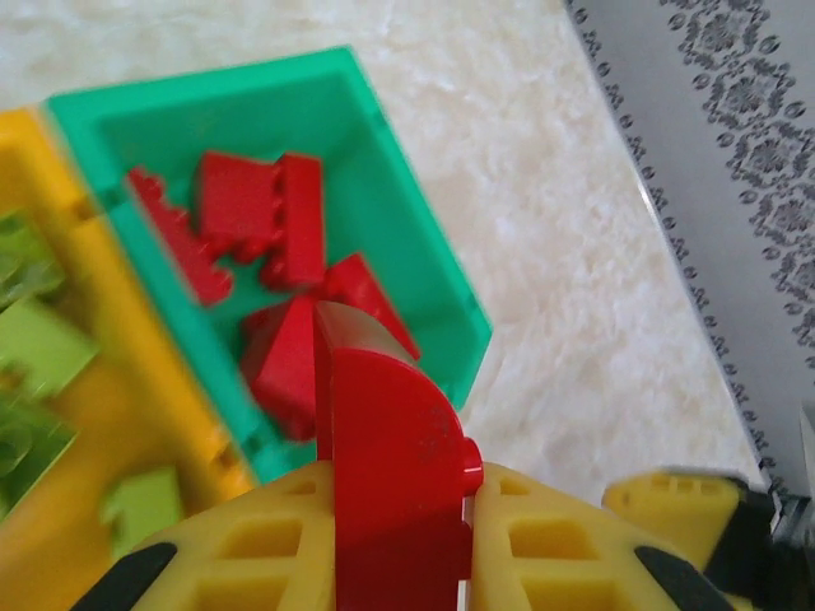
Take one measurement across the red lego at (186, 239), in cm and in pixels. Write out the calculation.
True span ~ 6.2 cm
Edge pixels: (143, 168), (222, 299)
Span in the image = sqrt((222 - 143)**2 + (299 - 168)**2) = 153 px
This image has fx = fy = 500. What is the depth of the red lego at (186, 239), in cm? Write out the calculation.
Depth = focal length * true span / span in the image = 500 * 6.2 / 153 = 20.3 cm
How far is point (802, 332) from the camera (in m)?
0.481
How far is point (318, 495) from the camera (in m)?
0.077
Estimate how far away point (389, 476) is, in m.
0.069
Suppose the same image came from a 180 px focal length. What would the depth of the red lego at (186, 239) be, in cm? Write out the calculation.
Depth = focal length * true span / span in the image = 180 * 6.2 / 153 = 7.3 cm
